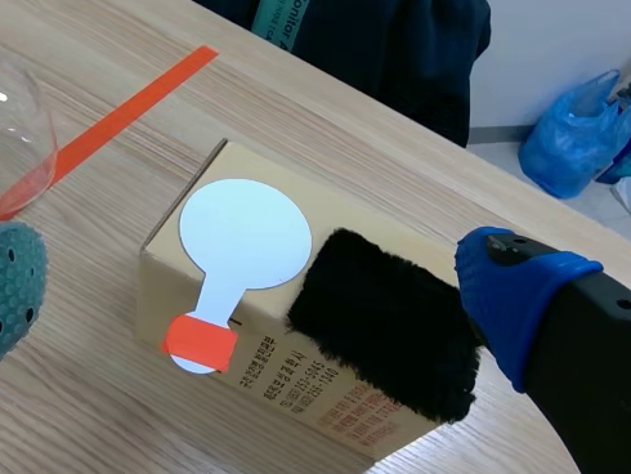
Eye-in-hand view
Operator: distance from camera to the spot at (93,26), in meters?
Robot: 0.477 m
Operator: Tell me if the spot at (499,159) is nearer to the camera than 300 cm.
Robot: Yes
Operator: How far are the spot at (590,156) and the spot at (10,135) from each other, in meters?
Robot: 1.821 m
